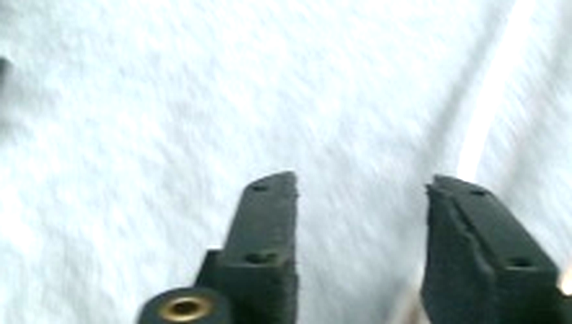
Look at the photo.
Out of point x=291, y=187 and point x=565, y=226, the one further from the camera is point x=565, y=226.
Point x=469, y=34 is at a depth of 18.8 centimeters.
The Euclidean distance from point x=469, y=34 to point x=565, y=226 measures 7.1 centimeters.
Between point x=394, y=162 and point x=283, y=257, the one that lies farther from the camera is point x=394, y=162.
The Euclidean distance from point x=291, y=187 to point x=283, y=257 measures 2.9 centimeters.
